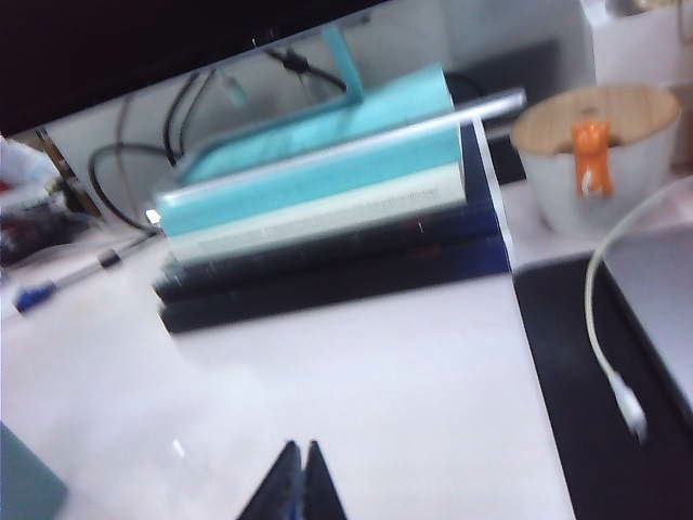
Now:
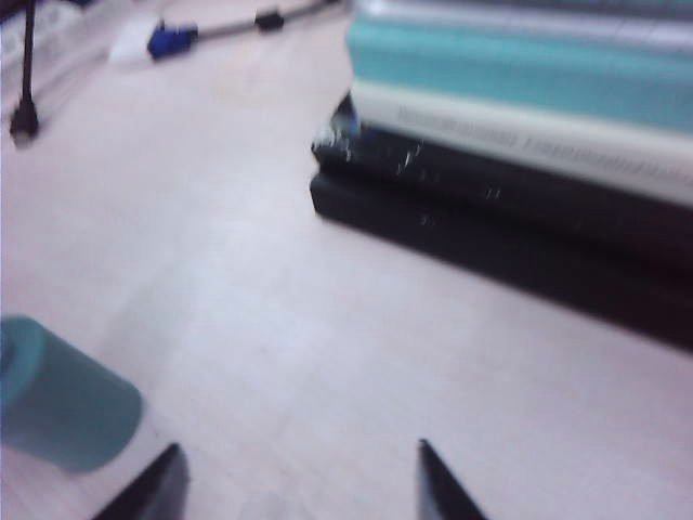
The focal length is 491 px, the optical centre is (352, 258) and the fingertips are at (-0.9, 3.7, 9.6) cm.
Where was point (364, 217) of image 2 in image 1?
[200, 317]
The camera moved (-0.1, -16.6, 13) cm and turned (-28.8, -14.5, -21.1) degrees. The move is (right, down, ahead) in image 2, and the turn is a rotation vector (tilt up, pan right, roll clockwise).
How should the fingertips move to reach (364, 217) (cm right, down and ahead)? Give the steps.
Match in image 1: (200, 317)
Lens distortion: small
Corrected for the turn = (200, 317) rotated by (28.8, 14.5, 21.1) degrees = (357, 28)
Disparity in y = 28 − 217 = -189 px
Pixels from centre = 28 − 258 = -230 px
Depth = (focal length × move down − pixels from centre × move ahead) ÷ disparity = (491 × (-16.6) − (-230) × 13) ÷ (-189) = (-8150.6 − (-2990)) ÷ (-189) = -5160.6 ÷ (-189) = 27.3 cm
Right of the camera = (x − centre x) × depth ÷ focal length = (364 − 352) × 27.3 ÷ 491 = 0.7 cm
Down from the camera = (y − centre y) × depth ÷ focal length = (217 − 258) × 27.3 ÷ 491 = -2.3 cm
From the fingertips = (right, down, depth) − fingertips = (0.7, -2.3, 27.3) − (-0.9, 3.7, 9.6) = (1.6, -6.0, 17.7) cm
If I closed now, would that point be between the fingertips? no
